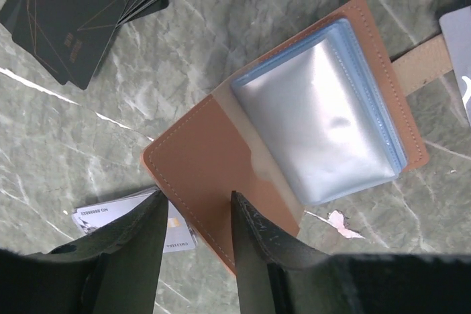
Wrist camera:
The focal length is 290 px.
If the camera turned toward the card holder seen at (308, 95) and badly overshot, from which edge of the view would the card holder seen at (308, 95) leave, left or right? left
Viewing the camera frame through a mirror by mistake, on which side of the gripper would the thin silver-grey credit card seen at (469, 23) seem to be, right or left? left
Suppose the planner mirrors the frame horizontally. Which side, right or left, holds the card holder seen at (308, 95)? left
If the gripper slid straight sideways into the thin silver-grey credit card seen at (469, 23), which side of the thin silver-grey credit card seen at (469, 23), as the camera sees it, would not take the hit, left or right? right
